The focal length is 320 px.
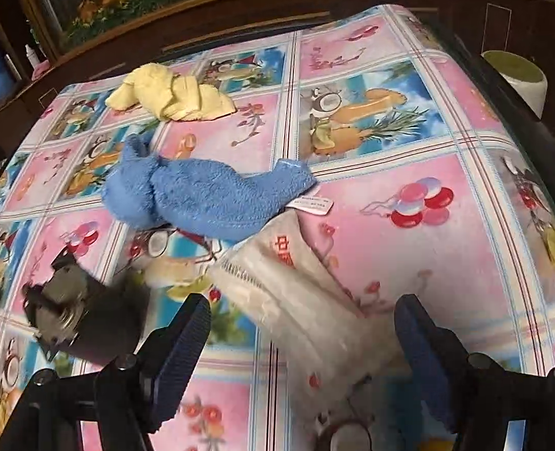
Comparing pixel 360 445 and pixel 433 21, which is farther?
pixel 433 21

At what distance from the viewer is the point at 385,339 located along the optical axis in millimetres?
136

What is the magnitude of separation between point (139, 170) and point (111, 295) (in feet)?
0.312

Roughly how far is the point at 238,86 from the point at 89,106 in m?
0.309

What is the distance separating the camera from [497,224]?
0.163m

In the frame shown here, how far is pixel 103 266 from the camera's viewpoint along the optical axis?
0.243 meters

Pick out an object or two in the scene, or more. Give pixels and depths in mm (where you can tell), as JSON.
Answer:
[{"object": "clear plastic packet", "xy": [306, 283]}, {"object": "yellow towel", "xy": [173, 99], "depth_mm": 327}, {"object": "blue towel", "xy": [209, 196], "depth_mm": 210}]

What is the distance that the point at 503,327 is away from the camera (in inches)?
5.21

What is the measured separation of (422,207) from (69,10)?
5.250 feet

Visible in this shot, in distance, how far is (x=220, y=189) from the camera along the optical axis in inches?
8.32

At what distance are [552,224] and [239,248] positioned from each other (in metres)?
0.214

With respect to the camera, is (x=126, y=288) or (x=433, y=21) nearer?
(x=126, y=288)

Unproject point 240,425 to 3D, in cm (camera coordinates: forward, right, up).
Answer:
(15.4, -2.3, -11.4)

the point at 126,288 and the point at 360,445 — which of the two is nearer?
the point at 360,445

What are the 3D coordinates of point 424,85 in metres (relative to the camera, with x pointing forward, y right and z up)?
(0.252, 0.136, 0.132)

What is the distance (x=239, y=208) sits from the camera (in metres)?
0.212

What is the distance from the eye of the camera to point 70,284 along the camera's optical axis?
16.5 cm

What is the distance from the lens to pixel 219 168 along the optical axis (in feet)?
0.718
